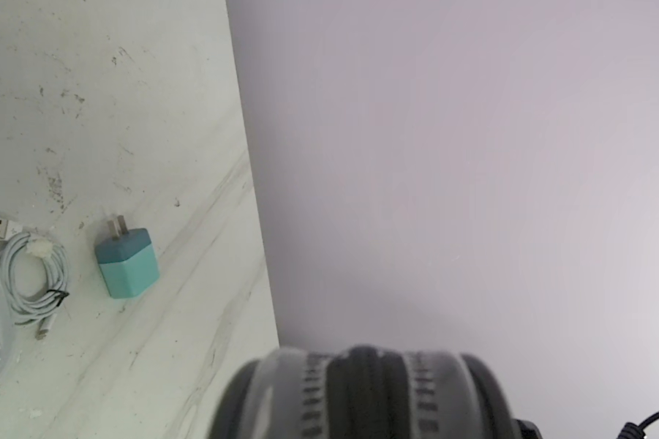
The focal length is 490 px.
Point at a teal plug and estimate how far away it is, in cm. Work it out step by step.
Position in the image: (126, 257)
Opposite edges: (113, 221), (139, 294)
Size in pixels = √((139 - 113)² + (294 - 221)²) = 77 px
True size ≈ 6.3 cm
Distance = focal length × true size / size in pixels = 490 × 6.3 / 77 = 40.1 cm
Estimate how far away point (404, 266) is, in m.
0.767
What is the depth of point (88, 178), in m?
0.415
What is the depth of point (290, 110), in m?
0.766
